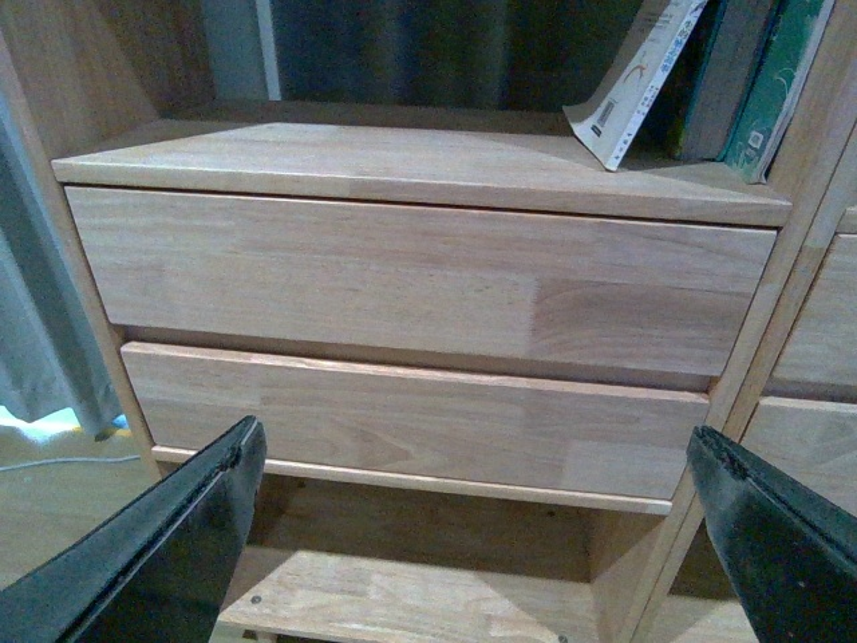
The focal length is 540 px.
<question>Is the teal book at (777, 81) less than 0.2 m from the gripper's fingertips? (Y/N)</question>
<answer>N</answer>
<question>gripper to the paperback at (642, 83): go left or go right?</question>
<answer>right</answer>
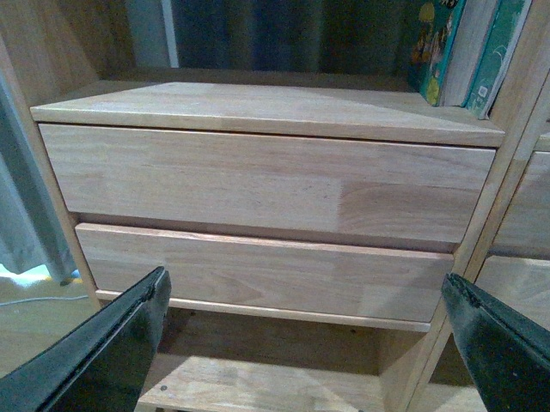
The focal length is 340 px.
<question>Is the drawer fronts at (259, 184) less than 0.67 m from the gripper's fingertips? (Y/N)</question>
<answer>Y</answer>
